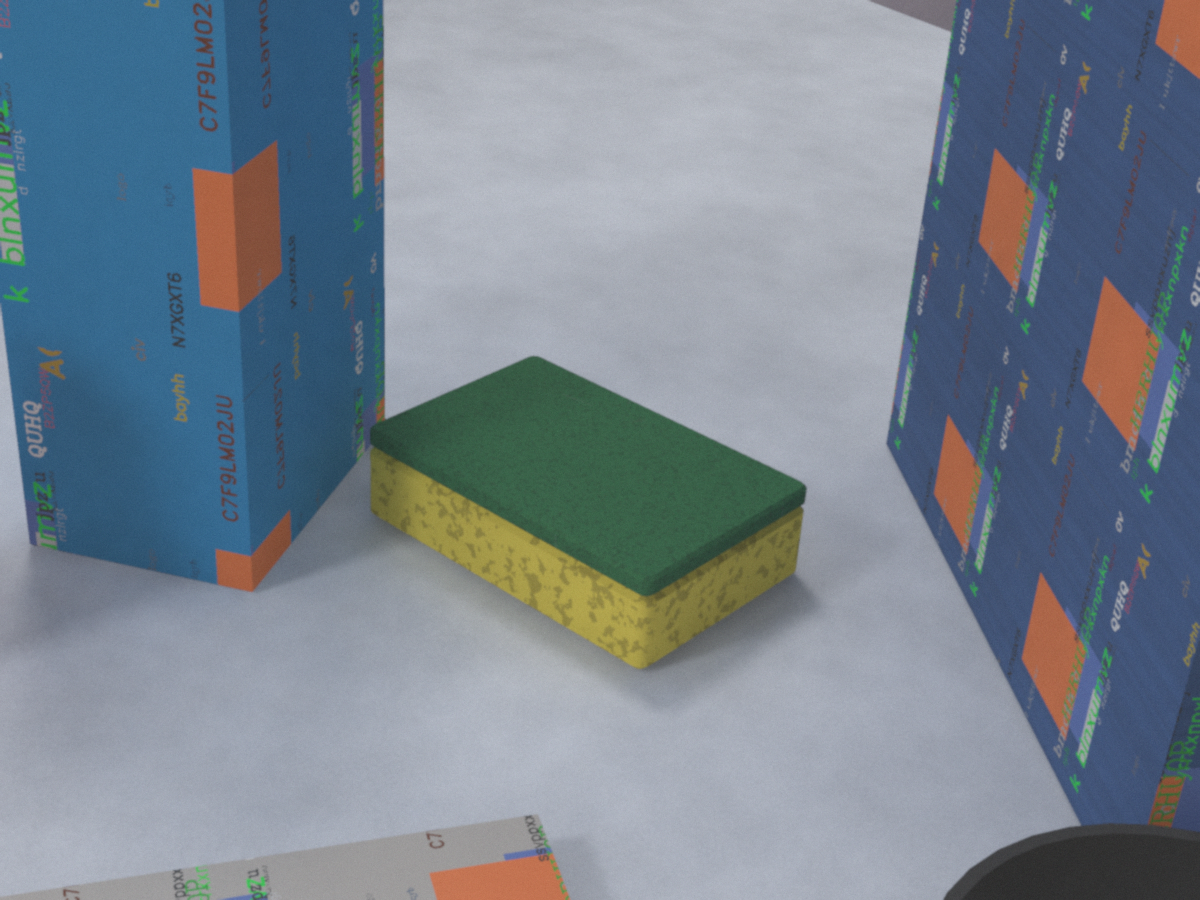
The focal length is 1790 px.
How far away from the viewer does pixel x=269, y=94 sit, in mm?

421 mm

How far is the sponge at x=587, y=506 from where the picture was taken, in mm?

460 mm

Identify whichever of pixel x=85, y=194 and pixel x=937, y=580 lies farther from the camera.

pixel x=937, y=580

